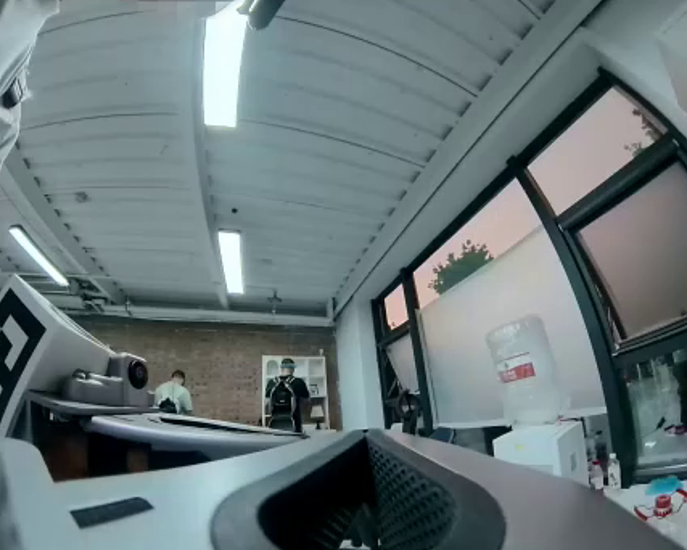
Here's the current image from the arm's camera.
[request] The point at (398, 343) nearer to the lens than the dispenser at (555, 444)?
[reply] nope
